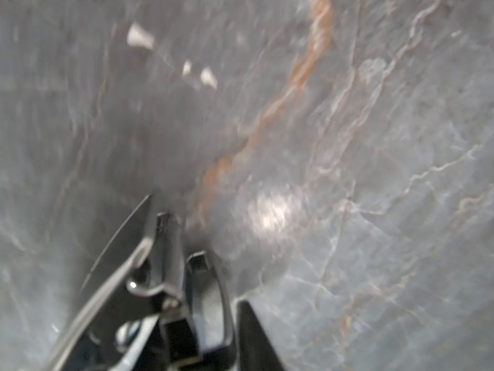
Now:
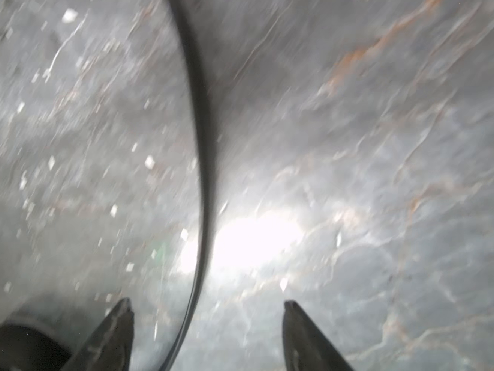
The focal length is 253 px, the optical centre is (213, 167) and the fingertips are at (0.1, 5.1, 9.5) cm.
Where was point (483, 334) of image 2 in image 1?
out of view
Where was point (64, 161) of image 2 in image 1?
out of view
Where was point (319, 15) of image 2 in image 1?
[151, 123]
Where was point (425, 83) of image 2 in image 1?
[319, 181]
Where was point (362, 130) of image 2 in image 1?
[260, 259]
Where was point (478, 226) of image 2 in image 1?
[416, 320]
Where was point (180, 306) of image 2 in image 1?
out of view
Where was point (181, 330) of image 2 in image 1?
out of view
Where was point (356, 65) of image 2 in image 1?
[226, 179]
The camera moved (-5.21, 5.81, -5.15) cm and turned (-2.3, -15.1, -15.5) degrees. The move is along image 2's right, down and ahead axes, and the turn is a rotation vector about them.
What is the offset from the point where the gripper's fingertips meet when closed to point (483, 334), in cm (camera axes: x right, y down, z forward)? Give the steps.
In image 1: out of view, so can't triangulate
Estimated depth ≈ 16.1 cm
Right of the camera ≈ 17.3 cm
Down from the camera ≈ 9.9 cm
Offset = (right, down, depth) - fingertips = (17.3, 9.9, 16.1) - (0.1, 5.1, 9.5) = (17.2, 4.8, 6.6) cm
Between the fingers? no
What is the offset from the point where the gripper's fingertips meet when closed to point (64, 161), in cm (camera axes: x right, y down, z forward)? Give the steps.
In image 1: out of view, so can't triangulate
Estimated depth ≈ 20.0 cm
Right of the camera = (x - centre x) · depth / focal length = (64 - 213) · 20.0 / 253 = -11.8 cm
Down from the camera = (y - centre y) · depth / focal length = (161 - 167) · 20.0 / 253 = -0.5 cm
Offset = (right, down, depth) - fingertips = (-11.8, -0.5, 20.0) - (0.1, 5.1, 9.5) = (-11.9, -5.6, 10.5) cm
Between the fingers? no
